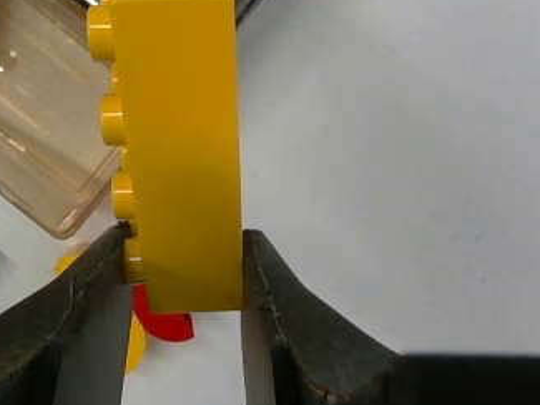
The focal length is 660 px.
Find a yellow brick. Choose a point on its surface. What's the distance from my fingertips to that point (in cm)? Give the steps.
Where the fingertips would meet: at (186, 242), depth ≈ 14.9 cm
Yellow brick: at (178, 151), depth ≈ 11.6 cm
Ahead = object depth - fingertip depth = 11.6 - 14.9 = -3.3 cm
Right of the fingertips ≈ 0.0 cm
Down from the fingertips ≈ -2.0 cm
Total distance = sqrt(ahead^2 + right^2 + down^2) = sqrt((-3.3)^2 + 0.0^2 + (-2.0)^2) = 3.9 cm
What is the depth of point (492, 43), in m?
0.34
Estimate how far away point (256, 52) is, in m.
0.33
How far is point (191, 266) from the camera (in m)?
0.13
